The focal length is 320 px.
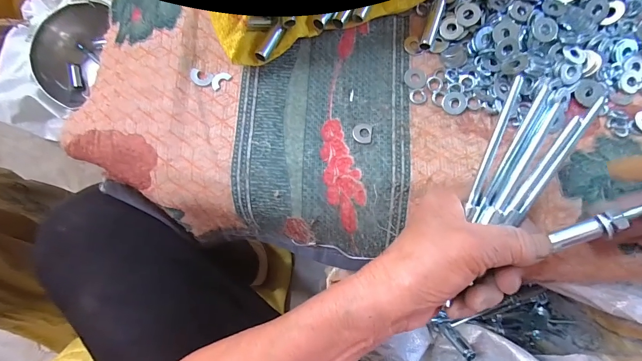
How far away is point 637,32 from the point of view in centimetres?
25.5

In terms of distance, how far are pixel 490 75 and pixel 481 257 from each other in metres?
0.159

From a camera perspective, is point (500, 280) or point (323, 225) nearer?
point (500, 280)

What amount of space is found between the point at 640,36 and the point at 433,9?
0.538ft

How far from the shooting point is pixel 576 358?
31.8cm

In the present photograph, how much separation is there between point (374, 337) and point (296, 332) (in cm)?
5.0

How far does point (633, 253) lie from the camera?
242mm

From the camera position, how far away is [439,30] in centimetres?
27.0

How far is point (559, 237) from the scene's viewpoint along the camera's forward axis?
0.202 metres

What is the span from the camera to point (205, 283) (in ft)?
1.069

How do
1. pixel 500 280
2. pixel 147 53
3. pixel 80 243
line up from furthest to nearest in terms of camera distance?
pixel 147 53 → pixel 80 243 → pixel 500 280

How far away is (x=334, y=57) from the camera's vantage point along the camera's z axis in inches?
10.74

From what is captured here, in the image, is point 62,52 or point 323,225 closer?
point 323,225

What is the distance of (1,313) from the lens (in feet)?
1.248

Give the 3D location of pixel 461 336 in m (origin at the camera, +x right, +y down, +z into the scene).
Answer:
(0.153, 0.170, 0.348)

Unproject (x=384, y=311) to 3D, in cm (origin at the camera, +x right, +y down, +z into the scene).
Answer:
(3.8, 7.8, 19.1)

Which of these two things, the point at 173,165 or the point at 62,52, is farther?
the point at 62,52

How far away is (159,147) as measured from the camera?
0.842ft

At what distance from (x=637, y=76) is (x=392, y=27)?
20.0cm

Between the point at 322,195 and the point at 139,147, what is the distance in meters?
0.153

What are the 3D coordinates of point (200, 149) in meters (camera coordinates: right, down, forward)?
(-0.097, -0.025, 0.257)

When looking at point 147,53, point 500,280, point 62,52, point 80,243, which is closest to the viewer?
point 500,280

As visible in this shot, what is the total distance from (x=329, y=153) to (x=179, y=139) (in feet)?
0.396
